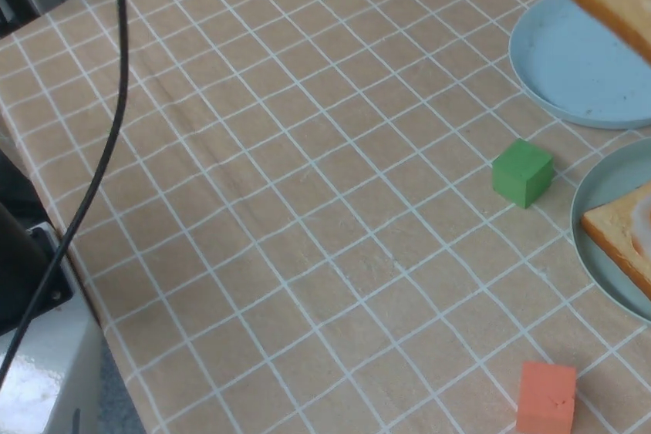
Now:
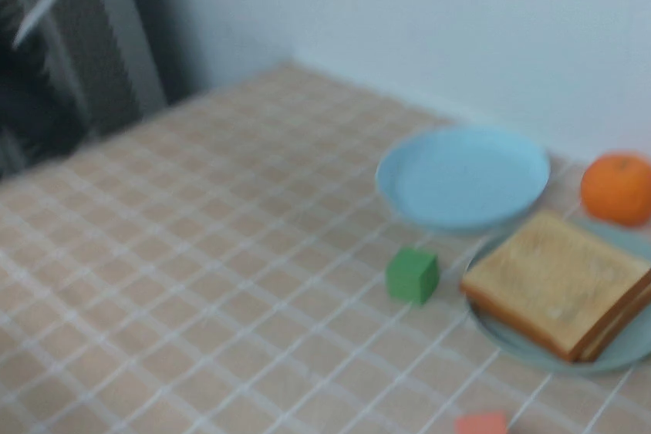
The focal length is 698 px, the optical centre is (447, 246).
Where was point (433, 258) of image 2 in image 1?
[549, 160]
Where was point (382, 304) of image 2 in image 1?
[482, 198]
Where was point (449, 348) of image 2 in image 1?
[540, 267]
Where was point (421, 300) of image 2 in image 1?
[524, 204]
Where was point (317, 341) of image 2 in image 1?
[409, 225]
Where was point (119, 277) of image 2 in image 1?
[232, 105]
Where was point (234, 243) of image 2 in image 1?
[349, 88]
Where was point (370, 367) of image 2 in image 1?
[456, 268]
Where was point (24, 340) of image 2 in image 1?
[136, 156]
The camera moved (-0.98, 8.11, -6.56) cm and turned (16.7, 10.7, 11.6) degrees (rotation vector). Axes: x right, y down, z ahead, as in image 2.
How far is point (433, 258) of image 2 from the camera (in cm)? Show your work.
Match in image 1: (549, 160)
Lens distortion: small
Without the rotation = (549, 160) rotated by (-16.7, -10.7, -11.6) degrees = (419, 359)
Shift in y = 359 - 258 = 101 px
Pixels from centre = 359 - 246 = 113 px
Depth = (focal length * move down - pixels from centre * move ahead) / shift = (698 * 8.11 - 113 * (-6.56)) / 101 = (5660.78 - (-741.28)) / 101 = 6402.06 / 101 = 63.4 cm
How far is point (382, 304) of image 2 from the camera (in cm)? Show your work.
Match in image 1: (482, 198)
Lens distortion: small
Without the rotation = (482, 198) rotated by (-16.7, -10.7, -11.6) degrees = (361, 411)
Shift in y = 411 - 304 = 107 px
Pixels from centre = 411 - 246 = 165 px
Depth = (focal length * move down - pixels from centre * move ahead) / shift = (698 * 8.11 - 165 * (-6.56)) / 107 = (5660.78 - (-1082.4)) / 107 = 6743.18 / 107 = 63.0 cm
